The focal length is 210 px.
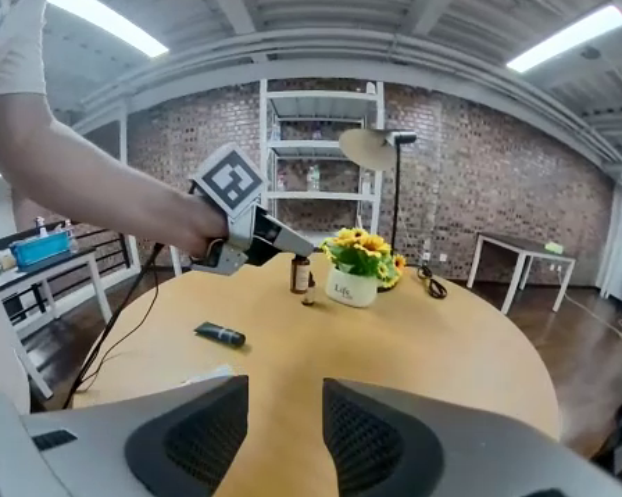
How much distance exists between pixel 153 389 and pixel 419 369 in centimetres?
40.8

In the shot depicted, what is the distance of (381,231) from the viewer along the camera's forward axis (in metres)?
2.442

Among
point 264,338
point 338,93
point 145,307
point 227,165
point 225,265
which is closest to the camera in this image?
point 227,165

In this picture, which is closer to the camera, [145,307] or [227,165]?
[227,165]

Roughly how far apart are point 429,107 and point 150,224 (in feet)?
9.691

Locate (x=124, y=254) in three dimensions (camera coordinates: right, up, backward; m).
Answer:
(-2.789, -0.021, -2.458)

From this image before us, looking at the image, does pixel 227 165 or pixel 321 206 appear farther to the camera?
pixel 321 206

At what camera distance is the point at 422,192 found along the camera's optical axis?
2.320 metres

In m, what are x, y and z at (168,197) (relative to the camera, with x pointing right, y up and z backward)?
(-0.164, 0.063, -0.213)

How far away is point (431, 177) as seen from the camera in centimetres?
227.7

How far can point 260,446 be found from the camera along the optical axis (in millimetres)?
163

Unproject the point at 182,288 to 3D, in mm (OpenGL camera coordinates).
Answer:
(-376, -111, -540)

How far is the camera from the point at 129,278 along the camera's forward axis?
2403mm

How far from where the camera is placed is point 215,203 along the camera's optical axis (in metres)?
0.242

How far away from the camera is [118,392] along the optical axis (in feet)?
0.600

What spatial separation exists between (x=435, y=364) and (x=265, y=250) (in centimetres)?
33.7

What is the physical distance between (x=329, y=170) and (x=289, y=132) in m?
0.616

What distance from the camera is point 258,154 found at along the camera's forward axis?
2316 millimetres

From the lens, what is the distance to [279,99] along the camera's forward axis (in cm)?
161.9

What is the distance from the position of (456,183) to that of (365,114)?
132.7cm

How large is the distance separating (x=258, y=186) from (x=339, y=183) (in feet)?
7.345

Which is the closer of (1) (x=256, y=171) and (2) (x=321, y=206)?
(1) (x=256, y=171)

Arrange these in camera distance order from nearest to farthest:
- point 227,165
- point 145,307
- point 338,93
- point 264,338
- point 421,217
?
point 227,165, point 264,338, point 145,307, point 338,93, point 421,217
